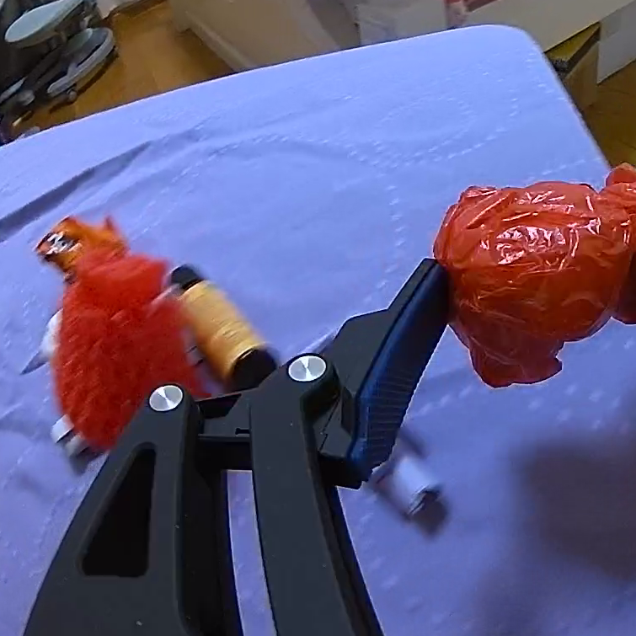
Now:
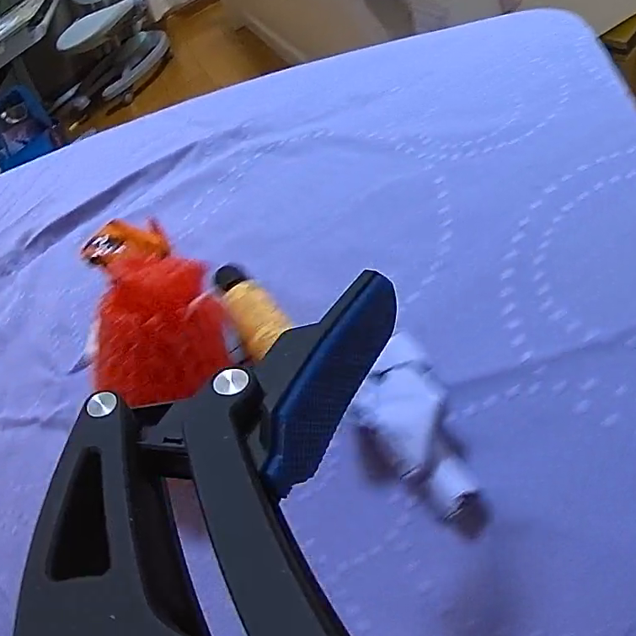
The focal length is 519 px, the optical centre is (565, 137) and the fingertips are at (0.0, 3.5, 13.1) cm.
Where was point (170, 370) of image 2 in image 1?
[131, 368]
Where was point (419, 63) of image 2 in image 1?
[370, 72]
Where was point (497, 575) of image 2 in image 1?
[460, 570]
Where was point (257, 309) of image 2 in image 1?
[215, 309]
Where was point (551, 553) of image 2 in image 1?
[510, 548]
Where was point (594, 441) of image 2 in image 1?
[547, 438]
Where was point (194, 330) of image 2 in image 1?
[155, 328]
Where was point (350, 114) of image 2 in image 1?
[304, 119]
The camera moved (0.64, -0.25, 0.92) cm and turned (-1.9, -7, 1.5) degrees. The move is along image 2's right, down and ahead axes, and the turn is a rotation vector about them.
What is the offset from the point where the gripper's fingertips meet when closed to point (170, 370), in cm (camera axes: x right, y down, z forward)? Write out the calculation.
In image 1: (131, 368)
Lens distortion: too large to triangulate
Estimated depth ≈ 11.5 cm
Right of the camera ≈ -12.5 cm
Down from the camera ≈ 7.4 cm
From the fingertips = (right, down, depth) − fingertips = (-12.5, 7.4, 11.5) − (0.0, 3.5, 13.1) = (-12.5, 3.9, -1.6) cm
Is that point where the fingertips would close? no
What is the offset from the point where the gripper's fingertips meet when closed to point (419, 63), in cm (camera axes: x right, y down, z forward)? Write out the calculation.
In image 1: (370, 72)
Lens distortion: too large to triangulate
Estimated depth ≈ 33.1 cm
Right of the camera ≈ -9.7 cm
Down from the camera ≈ -4.9 cm
From the fingertips = (right, down, depth) − fingertips = (-9.7, -4.9, 33.1) − (0.0, 3.5, 13.1) = (-9.7, -8.4, 20.0) cm
Is that point where the fingertips would close? no
